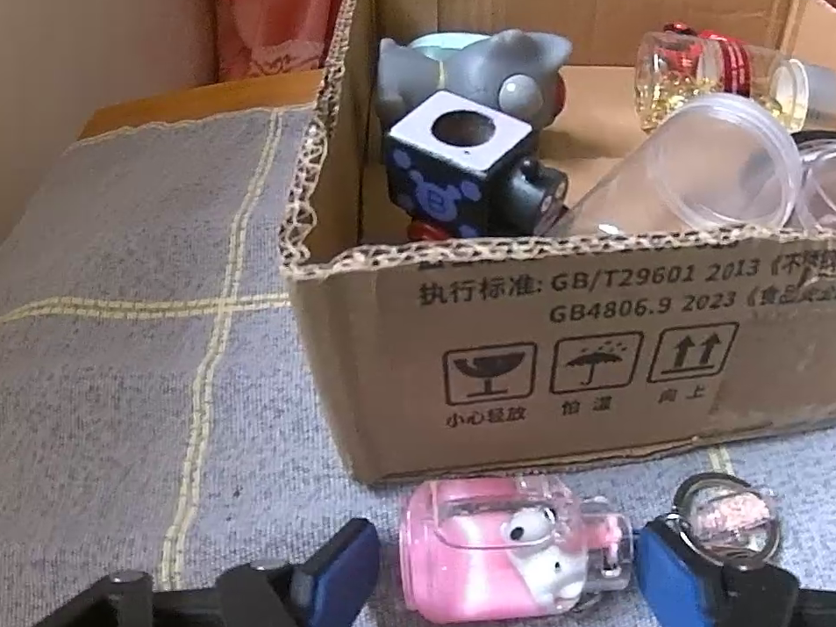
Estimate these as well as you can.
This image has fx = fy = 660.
From end to end, how long is the pink keychain bottle at (x=484, y=547)?
(1) 4.1 inches
(2) 1.9 inches
(3) 0.9 inches
(2)

Does the width of the pink keychain bottle at (x=484, y=547) exceed 2 inches?
(1) Yes
(2) No
(2)

Quick one: the grey toy at (x=509, y=71) or the cardboard box at (x=460, y=353), which is farther out from the camera?
(1) the cardboard box
(2) the grey toy
(2)

